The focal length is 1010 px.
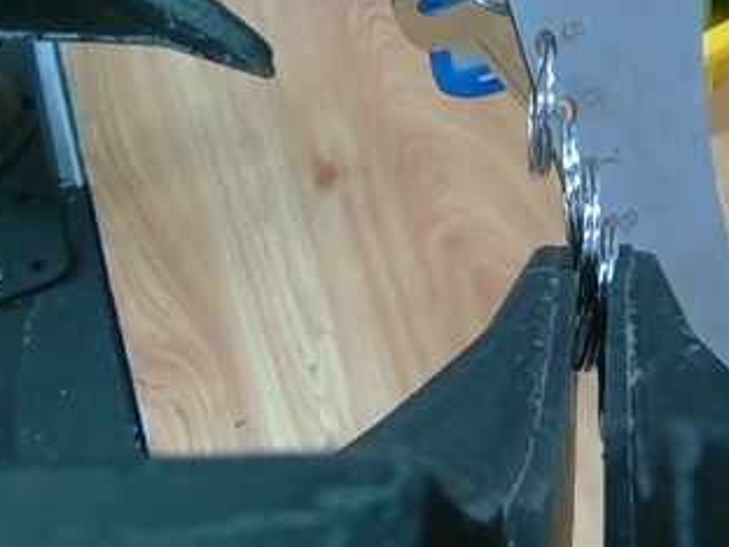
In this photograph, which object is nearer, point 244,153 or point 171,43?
point 171,43

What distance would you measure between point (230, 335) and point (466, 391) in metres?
0.42

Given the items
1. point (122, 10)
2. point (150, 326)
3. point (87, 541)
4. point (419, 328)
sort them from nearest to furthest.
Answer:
point (87, 541) → point (122, 10) → point (419, 328) → point (150, 326)

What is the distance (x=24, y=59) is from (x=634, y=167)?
51.0cm

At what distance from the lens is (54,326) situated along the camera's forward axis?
0.53 meters

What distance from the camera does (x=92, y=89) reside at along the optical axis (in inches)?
22.85

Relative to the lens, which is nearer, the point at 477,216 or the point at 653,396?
the point at 653,396

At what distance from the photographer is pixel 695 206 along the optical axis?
15.4cm

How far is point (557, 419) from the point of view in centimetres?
8.7

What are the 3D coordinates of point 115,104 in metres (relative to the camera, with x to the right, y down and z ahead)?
(-0.130, -0.093, 0.574)

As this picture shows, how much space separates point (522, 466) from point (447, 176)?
44.4 centimetres

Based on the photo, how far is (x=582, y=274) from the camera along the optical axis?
13.2 cm

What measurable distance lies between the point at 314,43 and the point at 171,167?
3.93 inches

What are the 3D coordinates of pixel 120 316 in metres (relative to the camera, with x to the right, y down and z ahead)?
(-0.113, 0.019, 0.527)

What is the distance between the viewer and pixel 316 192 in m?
0.53

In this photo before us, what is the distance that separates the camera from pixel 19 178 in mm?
557

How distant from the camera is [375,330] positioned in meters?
0.49
